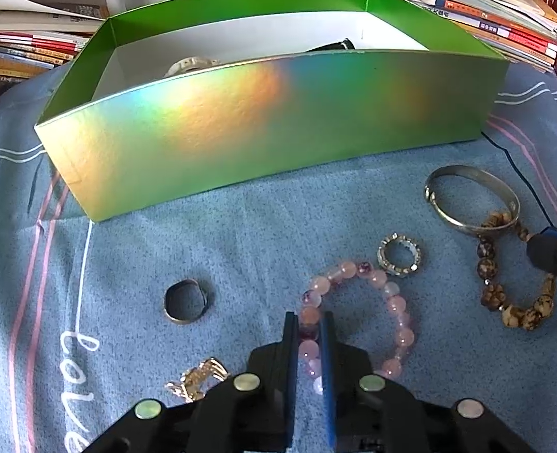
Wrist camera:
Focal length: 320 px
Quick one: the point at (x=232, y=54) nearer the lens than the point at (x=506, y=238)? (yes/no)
no
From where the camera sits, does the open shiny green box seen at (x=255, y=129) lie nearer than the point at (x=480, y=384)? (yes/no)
no
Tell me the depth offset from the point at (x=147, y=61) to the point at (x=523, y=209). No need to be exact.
about -110 millimeters
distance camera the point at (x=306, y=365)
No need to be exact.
about 117 millimeters
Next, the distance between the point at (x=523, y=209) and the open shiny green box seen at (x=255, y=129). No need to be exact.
about 176 millimeters
